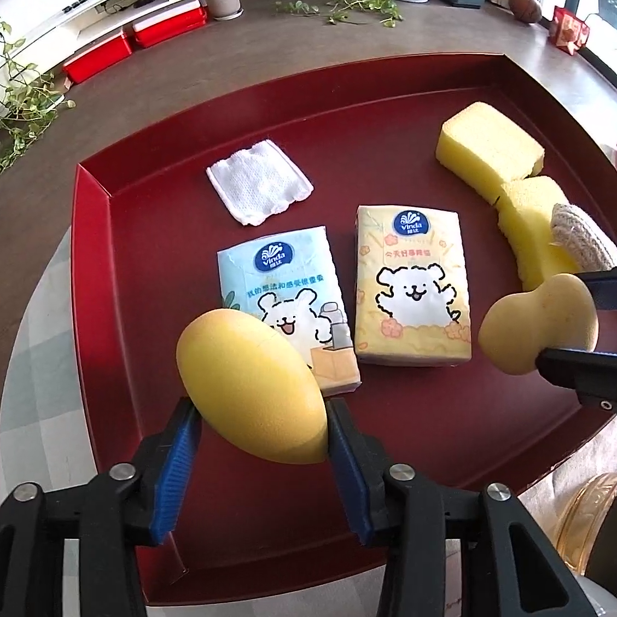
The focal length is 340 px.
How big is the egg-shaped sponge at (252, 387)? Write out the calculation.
True span ≈ 6.2 cm
Opposite edges: (193, 321), (319, 461)
Span in pixels = √((319 - 193)² + (461 - 321)²) = 188 px
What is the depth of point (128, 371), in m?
0.172
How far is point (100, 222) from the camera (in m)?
0.198
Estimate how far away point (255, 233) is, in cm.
18.5
